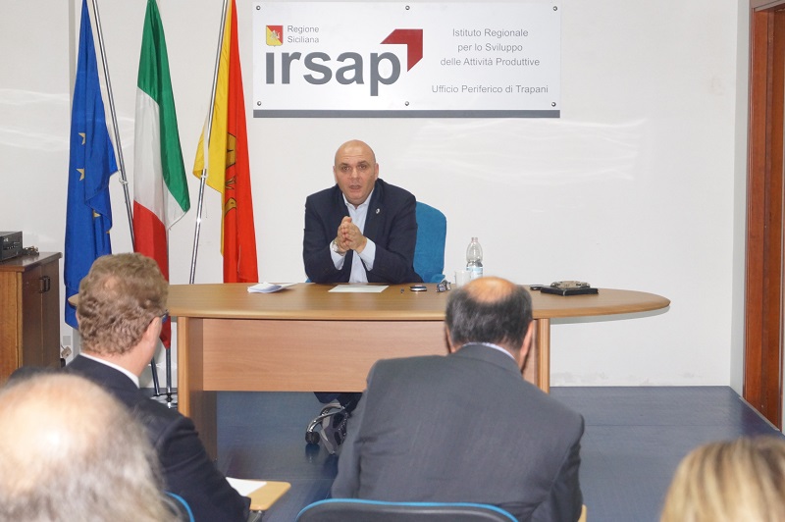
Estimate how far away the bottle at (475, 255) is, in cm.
722.4
